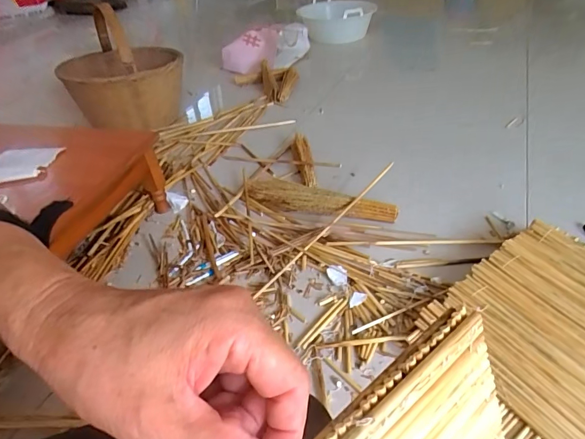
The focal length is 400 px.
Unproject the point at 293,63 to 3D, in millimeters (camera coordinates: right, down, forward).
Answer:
(11, -762, 1946)

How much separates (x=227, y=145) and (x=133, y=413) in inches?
48.84

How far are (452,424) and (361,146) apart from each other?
137.8cm

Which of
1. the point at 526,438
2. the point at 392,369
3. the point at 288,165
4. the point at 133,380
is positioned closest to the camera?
the point at 133,380

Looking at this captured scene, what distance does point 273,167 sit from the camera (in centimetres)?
125.5

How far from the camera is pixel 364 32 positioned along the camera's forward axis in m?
2.08

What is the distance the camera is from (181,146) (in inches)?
54.66

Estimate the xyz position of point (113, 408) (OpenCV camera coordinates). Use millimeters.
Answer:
(-70, 75, 172)

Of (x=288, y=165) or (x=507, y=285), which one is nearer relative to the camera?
(x=507, y=285)

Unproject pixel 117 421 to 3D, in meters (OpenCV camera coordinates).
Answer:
(-0.069, 0.080, 0.172)

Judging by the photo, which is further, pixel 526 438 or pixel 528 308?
pixel 528 308

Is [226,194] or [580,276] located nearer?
[580,276]

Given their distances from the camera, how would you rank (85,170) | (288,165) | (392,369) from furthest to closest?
1. (288,165)
2. (85,170)
3. (392,369)

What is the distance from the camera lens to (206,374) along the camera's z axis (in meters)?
0.19

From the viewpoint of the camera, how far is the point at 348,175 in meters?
1.22

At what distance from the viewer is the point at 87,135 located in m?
1.05

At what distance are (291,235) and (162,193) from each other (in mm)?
375

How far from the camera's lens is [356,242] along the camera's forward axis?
0.99 meters

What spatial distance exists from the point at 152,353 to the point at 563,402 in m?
0.69

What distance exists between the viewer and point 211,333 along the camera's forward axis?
0.18 meters

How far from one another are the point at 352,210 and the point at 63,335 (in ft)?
2.97

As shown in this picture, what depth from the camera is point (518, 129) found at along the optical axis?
1.35m

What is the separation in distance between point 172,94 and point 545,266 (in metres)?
1.25
